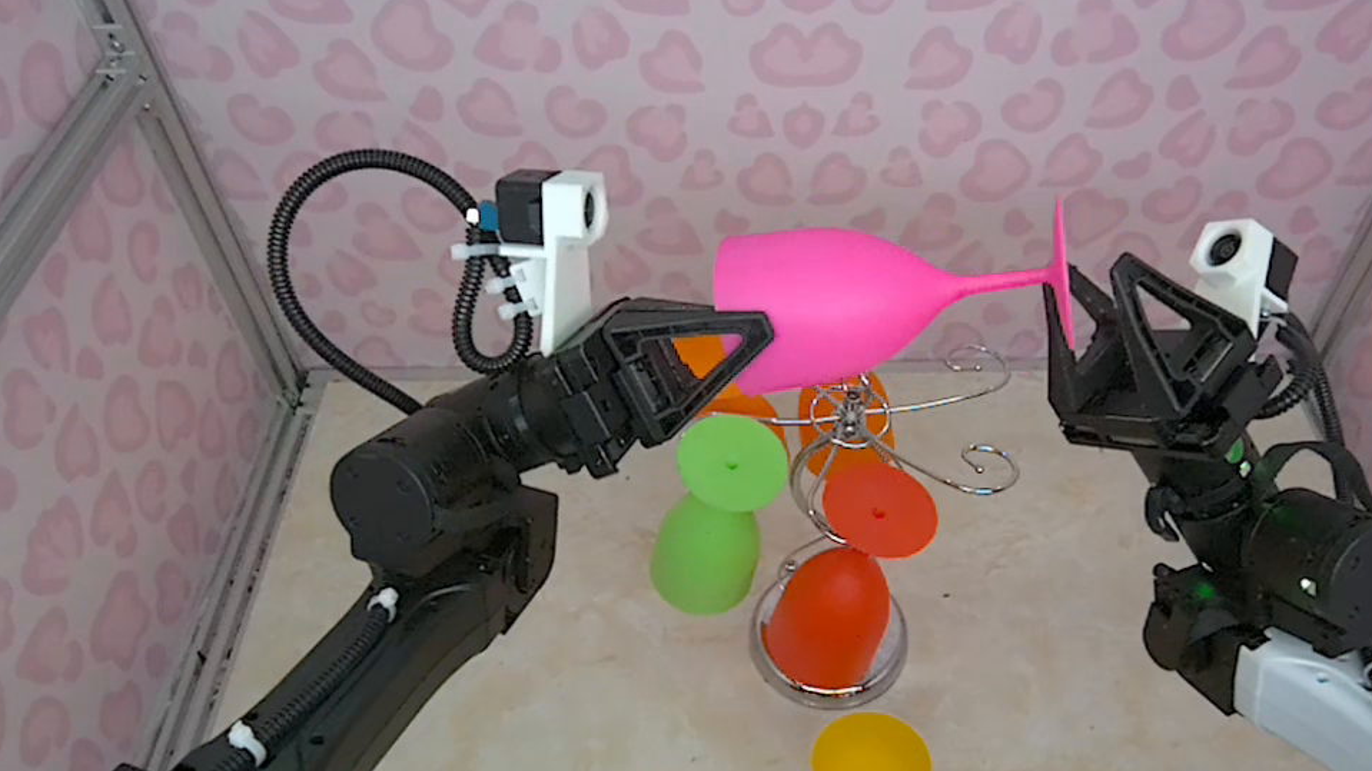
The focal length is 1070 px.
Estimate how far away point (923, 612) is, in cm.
102.5
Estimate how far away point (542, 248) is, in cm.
51.3
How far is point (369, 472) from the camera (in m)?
0.506
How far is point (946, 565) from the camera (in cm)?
106.2
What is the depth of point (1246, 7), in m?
0.953
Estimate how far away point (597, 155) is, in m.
1.054
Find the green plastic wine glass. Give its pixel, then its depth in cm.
(730, 467), 71.3 cm
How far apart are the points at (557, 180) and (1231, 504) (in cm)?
38.9
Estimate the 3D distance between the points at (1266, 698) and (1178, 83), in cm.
65.6
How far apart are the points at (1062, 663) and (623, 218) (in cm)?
61.0
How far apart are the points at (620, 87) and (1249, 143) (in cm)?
61.4
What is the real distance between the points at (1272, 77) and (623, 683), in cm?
82.4
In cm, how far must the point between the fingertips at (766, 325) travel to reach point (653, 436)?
8.0
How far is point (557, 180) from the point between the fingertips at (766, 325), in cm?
12.1
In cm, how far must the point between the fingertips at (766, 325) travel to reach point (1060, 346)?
15.9
